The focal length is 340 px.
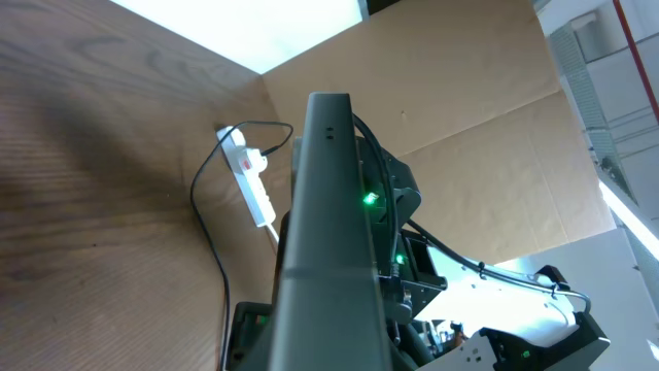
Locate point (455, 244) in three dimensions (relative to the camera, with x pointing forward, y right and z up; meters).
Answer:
(1.000, 0.369, -0.175)

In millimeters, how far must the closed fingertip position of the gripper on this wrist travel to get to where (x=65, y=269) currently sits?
316

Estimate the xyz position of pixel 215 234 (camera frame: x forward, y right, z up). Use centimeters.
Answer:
(53.0, -18.5, -7.6)

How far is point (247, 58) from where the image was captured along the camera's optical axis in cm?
91.6

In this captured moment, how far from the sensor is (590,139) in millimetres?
3316

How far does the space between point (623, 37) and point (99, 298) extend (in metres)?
4.061

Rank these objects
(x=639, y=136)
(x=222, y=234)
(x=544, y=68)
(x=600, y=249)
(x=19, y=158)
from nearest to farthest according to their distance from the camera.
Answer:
(x=19, y=158)
(x=222, y=234)
(x=544, y=68)
(x=639, y=136)
(x=600, y=249)

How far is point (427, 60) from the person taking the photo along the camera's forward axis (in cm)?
95.3

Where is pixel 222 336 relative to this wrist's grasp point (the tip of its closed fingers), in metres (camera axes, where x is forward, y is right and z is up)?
(0.360, -0.149, -0.172)

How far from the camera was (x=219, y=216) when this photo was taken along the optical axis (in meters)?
0.558

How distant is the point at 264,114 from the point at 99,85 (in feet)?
1.815

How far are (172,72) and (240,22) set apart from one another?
0.733ft

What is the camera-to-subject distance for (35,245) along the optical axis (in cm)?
28.3

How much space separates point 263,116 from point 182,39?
0.313 m

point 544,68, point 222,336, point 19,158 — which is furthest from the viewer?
point 544,68

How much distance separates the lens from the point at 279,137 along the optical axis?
1008 mm

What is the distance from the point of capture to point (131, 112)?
45.4cm

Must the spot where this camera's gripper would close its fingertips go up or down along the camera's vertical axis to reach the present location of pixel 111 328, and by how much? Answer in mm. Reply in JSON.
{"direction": "down", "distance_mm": 102}

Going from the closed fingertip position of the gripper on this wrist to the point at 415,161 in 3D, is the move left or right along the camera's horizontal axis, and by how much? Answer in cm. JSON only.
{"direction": "right", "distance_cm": 24.8}

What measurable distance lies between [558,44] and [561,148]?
3.137 m

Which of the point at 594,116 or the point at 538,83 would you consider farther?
the point at 594,116

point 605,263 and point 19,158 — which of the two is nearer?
point 19,158

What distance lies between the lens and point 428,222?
100.7cm

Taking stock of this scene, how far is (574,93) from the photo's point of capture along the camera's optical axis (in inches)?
129.21

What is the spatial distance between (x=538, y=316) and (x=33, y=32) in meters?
0.600

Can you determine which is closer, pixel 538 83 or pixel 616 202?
pixel 538 83

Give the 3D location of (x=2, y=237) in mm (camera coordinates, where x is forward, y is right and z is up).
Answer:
(264, -263, -41)
